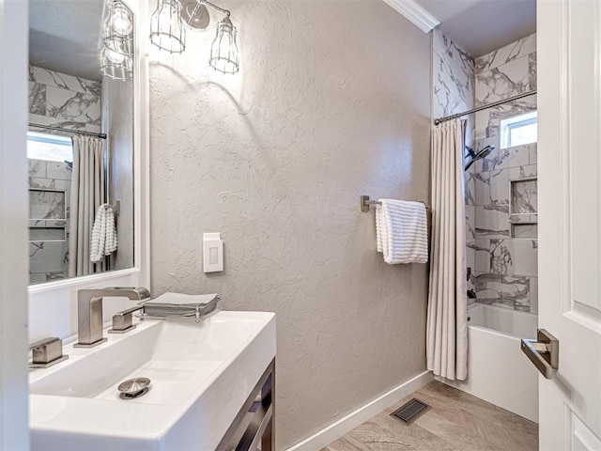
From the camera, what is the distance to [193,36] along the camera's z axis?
1.10m

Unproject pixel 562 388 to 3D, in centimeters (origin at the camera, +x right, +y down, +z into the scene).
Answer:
(51, 32, 55)

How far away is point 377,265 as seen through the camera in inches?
67.9

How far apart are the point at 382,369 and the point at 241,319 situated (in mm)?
1216

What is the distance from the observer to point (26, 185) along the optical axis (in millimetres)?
253

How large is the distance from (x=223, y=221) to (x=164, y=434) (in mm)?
853

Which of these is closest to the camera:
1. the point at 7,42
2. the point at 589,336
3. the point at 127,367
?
the point at 7,42

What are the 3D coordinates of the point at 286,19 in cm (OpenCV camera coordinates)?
(-7, -99, 136)

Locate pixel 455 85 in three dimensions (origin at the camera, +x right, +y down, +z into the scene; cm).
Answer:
(129, -115, 234)

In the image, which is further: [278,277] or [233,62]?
[278,277]

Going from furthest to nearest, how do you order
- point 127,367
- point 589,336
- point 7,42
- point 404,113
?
point 404,113, point 127,367, point 589,336, point 7,42

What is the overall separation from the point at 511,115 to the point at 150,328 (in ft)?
9.48

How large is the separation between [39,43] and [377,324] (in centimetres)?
187

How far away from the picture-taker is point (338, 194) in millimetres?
1543

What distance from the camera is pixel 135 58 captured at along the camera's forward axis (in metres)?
1.01

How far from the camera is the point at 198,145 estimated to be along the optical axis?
44.2 inches

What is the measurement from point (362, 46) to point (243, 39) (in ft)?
2.61

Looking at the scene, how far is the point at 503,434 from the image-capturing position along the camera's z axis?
1.55 meters

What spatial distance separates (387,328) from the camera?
5.85 feet

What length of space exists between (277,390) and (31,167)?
1.25 m

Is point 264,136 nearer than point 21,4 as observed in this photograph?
No

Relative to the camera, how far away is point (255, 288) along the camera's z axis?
1271mm

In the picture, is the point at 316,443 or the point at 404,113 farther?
the point at 404,113
